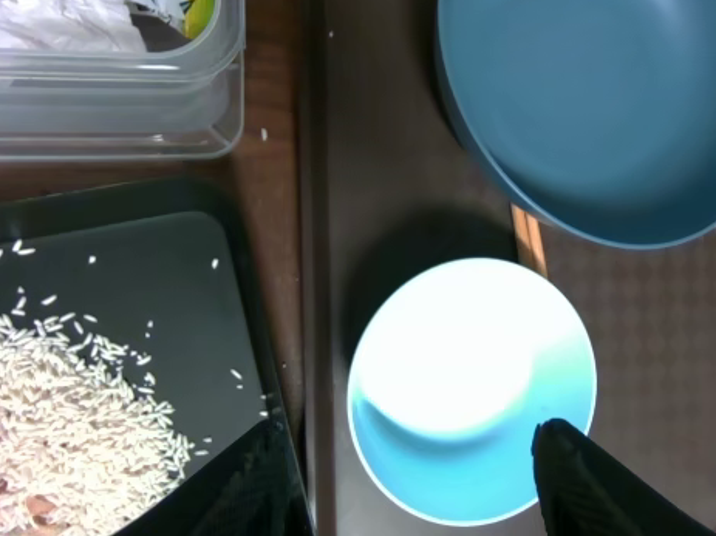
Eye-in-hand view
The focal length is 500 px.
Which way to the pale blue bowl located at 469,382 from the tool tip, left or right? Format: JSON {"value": "right"}
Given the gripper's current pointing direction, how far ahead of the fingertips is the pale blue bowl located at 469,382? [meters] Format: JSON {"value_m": 0.144}
